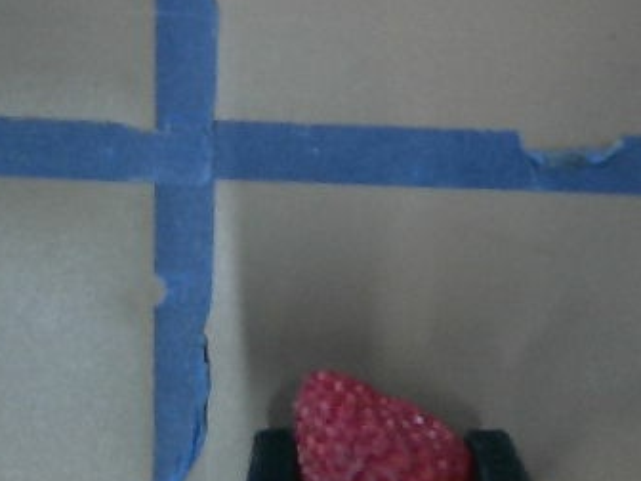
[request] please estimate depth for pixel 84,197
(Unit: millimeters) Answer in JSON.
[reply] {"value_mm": 146}
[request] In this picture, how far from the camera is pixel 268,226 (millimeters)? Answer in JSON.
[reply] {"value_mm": 148}
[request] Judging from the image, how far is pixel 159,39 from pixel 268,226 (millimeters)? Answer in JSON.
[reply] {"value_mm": 35}
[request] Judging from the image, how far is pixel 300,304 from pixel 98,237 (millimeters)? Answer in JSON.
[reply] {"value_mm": 36}
